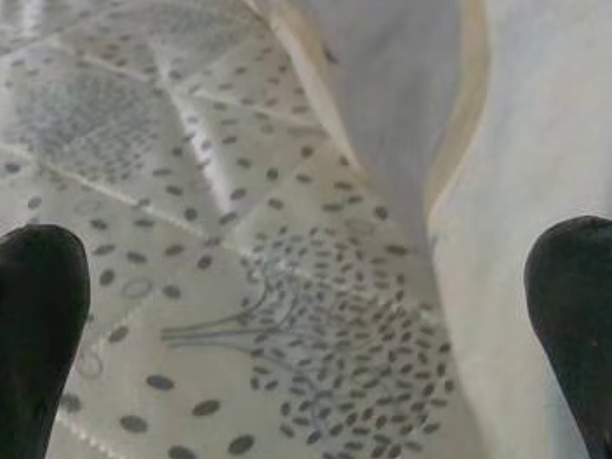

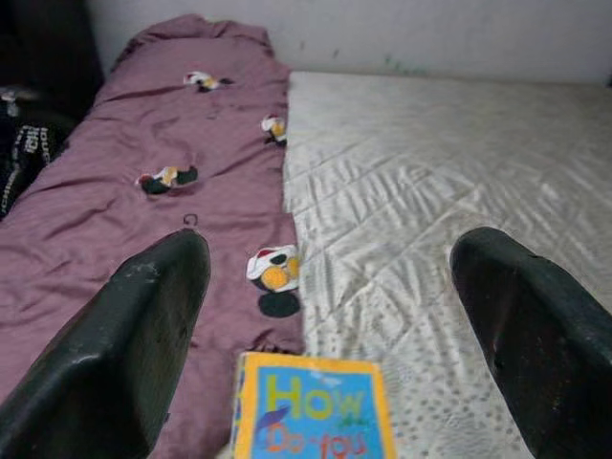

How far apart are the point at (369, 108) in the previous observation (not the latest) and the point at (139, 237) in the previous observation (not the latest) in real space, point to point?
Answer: Just about 103mm.
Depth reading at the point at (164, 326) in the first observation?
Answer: Somewhere near 236mm.
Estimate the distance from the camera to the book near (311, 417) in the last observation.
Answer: Maybe 392mm.
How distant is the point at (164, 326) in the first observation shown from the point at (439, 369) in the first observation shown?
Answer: It comes to 90mm.
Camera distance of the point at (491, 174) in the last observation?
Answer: The point at (491, 174) in the last observation sits about 841mm away.
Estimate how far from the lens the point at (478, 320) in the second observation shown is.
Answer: The depth is 92mm.
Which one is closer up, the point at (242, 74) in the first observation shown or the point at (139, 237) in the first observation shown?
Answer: The nearer one is the point at (139, 237) in the first observation shown.
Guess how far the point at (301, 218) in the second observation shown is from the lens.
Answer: About 672mm.
